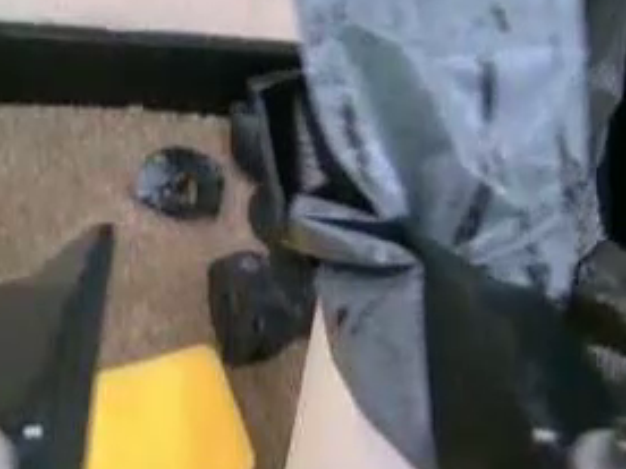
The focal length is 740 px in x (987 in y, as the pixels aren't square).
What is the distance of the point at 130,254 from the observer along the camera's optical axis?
47.0 centimetres

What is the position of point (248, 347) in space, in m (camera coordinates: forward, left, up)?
(0.447, 0.040, -0.052)

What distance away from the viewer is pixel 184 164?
1.706ft

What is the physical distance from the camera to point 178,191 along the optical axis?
19.94 inches

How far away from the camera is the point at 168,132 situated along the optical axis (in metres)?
0.54

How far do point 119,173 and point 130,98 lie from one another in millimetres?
53

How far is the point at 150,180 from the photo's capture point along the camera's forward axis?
1.658 ft

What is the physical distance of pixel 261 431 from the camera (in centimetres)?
42.0

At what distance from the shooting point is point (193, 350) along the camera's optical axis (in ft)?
1.35

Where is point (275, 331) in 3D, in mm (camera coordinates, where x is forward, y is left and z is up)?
(460, 24, -46)

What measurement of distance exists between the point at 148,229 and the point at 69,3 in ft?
0.42

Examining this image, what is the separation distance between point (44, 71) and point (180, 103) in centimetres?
10.1

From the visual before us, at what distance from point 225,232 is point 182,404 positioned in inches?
5.16

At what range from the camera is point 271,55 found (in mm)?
541

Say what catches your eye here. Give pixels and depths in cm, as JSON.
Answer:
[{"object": "yellow sponge", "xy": [159, 447], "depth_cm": 37.1}]
